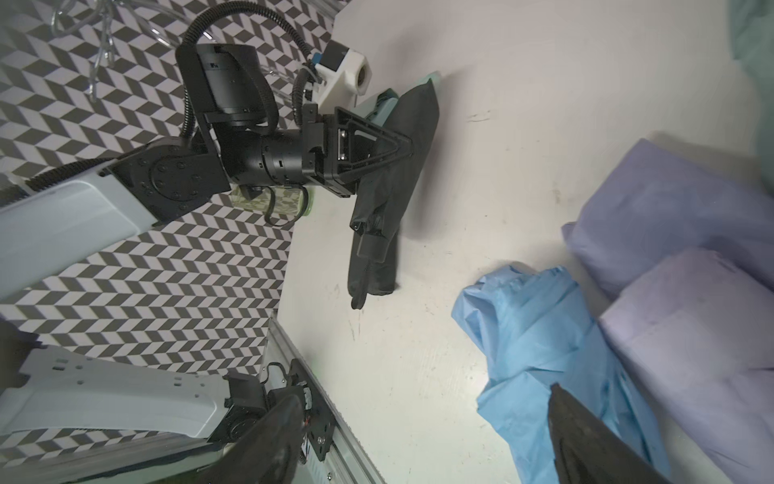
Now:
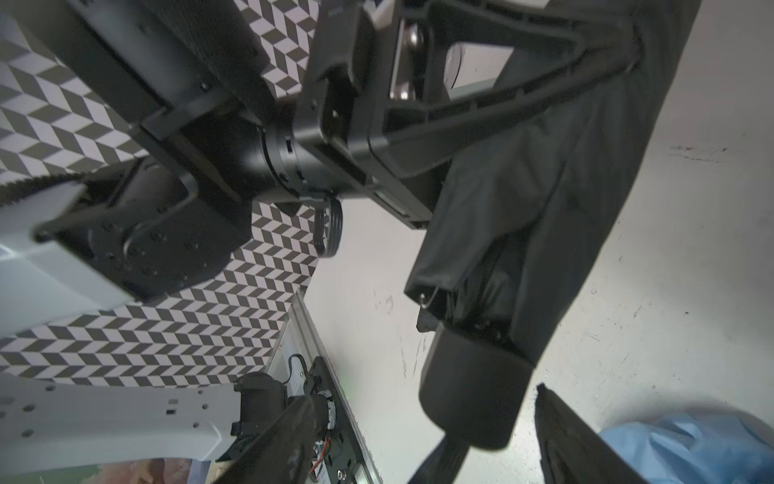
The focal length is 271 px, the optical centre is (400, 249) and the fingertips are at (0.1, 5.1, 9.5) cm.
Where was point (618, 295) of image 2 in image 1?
[457, 221]
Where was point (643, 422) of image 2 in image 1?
[466, 287]
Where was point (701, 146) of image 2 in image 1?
[480, 113]
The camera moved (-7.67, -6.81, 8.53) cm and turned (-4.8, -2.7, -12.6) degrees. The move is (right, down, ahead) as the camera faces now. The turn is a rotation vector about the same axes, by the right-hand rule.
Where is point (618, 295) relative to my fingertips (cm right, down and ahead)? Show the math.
Match in image 1: (457, 221)
Lens distortion: small
With the camera's turn undone = (457, 221) rotated by (4.8, 2.7, 12.6) degrees = (478, 212)
Disparity in x = 478 − 618 = -140 px
Pixels from centre = 478 − 400 = 78 px
Depth = (focal length × move right − pixels from centre × move ahead) / disparity = (271 × (-7.67) − 78 × 8.53) / (-140) = (-2078.57 − 665.34) / (-140) = -2743.91 / (-140) = 19.6 cm
Right of the camera ≈ 15.7 cm
Down from the camera ≈ 3.1 cm
Offset = (right, down, depth) − fingertips = (15.7, 3.1, 19.6) − (0.1, 5.1, 9.5) = (15.6, -2.0, 10.1) cm
Is that point where the fingertips would close? no
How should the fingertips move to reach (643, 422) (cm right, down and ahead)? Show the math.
Match in image 1: (466, 287)
Lens distortion: small
With the camera's turn undone = (466, 287) rotated by (4.8, 2.7, 12.6) degrees = (471, 279)
Disparity in x = 471 − 643 = -172 px
Pixels from centre = 471 − 400 = 71 px
Depth = (focal length × move right − pixels from centre × move ahead) / disparity = (271 × (-7.67) − 71 × 8.53) / (-172) = (-2078.57 − 605.63) / (-172) = -2684.2 / (-172) = 15.6 cm
Right of the camera ≈ 14.0 cm
Down from the camera ≈ 9.3 cm
Offset = (right, down, depth) − fingertips = (14.0, 9.3, 15.6) − (0.1, 5.1, 9.5) = (13.9, 4.2, 6.1) cm
Is that point where the fingertips would close? no
